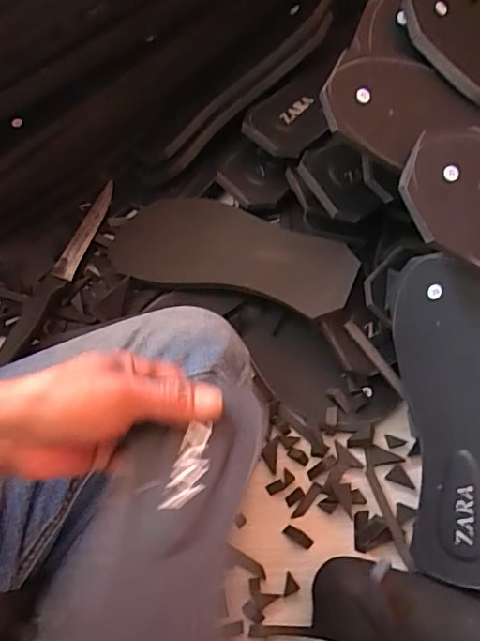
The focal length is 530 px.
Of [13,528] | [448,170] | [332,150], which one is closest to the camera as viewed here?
[13,528]

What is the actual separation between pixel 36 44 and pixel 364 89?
0.299m

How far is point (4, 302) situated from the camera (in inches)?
21.55

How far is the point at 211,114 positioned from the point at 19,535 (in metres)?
0.447

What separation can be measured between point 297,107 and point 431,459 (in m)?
0.360

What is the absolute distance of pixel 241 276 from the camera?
1.630 ft

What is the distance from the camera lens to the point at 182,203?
0.569 meters

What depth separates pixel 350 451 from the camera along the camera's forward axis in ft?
1.602

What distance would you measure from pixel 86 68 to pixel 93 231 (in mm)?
159

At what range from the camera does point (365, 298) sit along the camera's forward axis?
473mm

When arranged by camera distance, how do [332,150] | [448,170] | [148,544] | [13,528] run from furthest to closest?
1. [332,150]
2. [448,170]
3. [13,528]
4. [148,544]

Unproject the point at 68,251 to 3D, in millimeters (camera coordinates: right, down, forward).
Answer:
(-184, -71, 559)

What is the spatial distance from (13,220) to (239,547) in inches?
16.22

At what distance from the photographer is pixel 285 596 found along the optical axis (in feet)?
1.426

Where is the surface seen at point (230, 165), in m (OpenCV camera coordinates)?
(-0.012, -0.161, 0.571)

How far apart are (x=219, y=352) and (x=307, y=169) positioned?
19.8 centimetres

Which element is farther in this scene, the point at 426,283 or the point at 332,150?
the point at 332,150

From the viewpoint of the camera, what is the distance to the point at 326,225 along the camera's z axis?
0.535 m

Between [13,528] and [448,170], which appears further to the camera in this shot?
[448,170]

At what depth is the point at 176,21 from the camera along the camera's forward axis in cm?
57.6

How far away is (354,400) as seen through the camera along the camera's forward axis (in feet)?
1.618

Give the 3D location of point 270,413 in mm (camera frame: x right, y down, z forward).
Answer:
(28, 91, 500)

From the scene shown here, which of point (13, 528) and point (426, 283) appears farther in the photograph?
point (426, 283)
